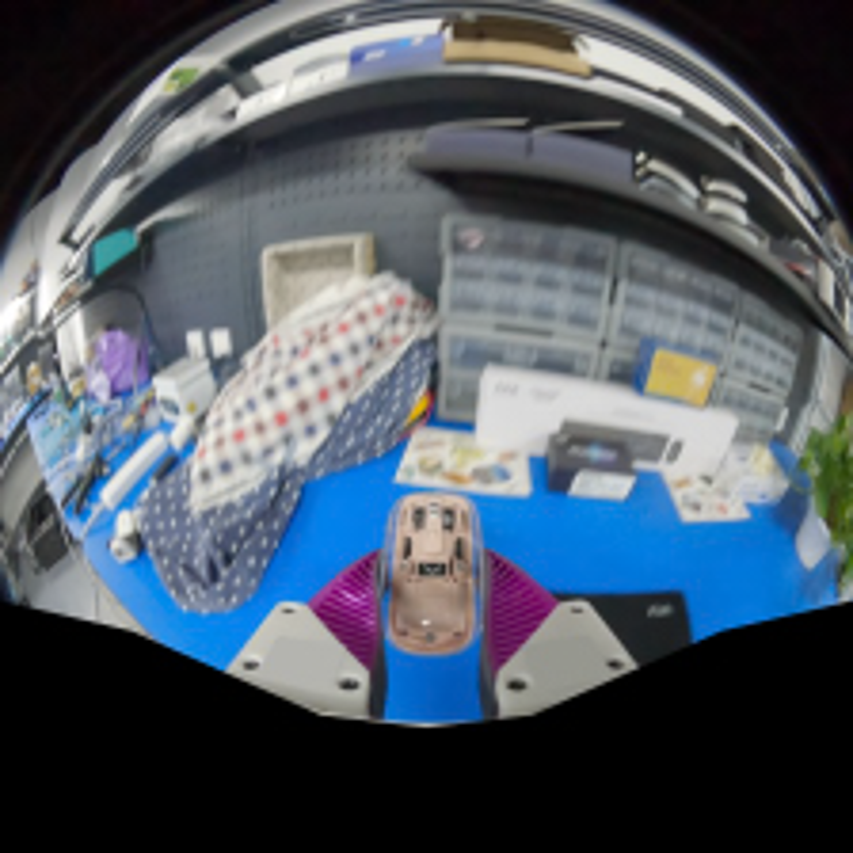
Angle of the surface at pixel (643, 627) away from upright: 90°
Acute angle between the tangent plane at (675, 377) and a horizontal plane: 90°
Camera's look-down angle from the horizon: 32°
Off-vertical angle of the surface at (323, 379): 24°
